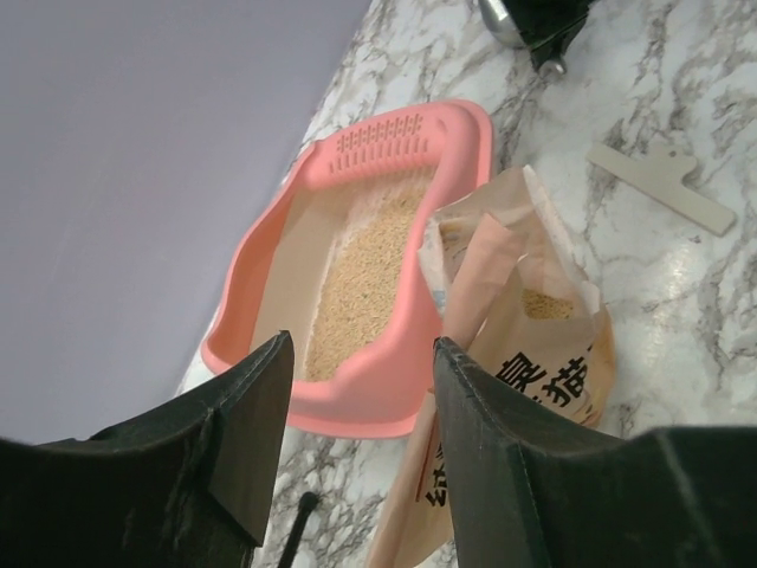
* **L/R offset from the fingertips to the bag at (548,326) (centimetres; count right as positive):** 8.8
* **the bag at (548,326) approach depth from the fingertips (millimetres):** 51
